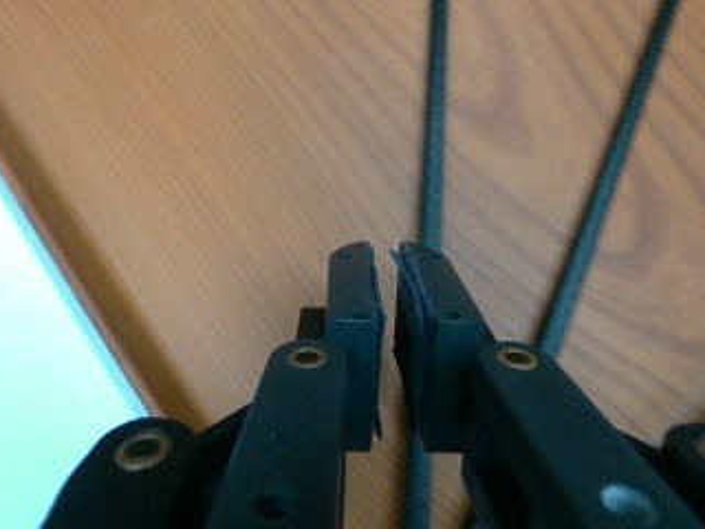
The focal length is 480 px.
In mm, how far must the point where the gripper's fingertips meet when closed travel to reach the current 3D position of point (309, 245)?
26

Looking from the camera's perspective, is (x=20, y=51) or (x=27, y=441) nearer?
(x=27, y=441)

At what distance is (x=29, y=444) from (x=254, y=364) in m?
0.06

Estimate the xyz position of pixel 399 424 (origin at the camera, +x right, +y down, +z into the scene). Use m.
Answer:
(0.011, 0.038, 0.115)

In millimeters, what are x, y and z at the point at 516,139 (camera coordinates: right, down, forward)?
(47, -36, 138)

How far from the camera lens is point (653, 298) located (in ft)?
0.43

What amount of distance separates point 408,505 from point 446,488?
0.033ft

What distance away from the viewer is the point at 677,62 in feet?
0.48

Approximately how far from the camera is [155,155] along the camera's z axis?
13.0 centimetres

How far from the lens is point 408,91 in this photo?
13.9cm

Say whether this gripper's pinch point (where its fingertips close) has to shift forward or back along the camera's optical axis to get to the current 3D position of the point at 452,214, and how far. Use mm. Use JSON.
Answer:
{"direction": "forward", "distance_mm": 19}

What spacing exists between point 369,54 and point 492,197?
2.20 inches

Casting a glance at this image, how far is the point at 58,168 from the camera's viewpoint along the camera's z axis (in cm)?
12.7

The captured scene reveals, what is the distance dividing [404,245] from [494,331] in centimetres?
4.3

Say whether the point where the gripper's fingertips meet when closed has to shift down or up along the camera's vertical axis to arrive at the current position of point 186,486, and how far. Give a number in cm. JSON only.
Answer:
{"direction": "down", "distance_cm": 1.9}

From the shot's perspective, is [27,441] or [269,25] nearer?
[27,441]

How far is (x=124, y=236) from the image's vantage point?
12.4 cm

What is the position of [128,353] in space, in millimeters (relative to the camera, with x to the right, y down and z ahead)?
(-54, 22, 114)

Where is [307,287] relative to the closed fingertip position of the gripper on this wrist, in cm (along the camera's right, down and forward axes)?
(-1.8, 0.0, 1.2)

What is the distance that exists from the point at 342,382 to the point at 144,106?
107 millimetres

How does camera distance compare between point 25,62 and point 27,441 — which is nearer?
point 27,441

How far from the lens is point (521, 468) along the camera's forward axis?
0.188 ft

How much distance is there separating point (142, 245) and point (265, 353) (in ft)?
0.14

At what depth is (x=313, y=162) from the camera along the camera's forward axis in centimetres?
13.3

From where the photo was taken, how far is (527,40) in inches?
5.74
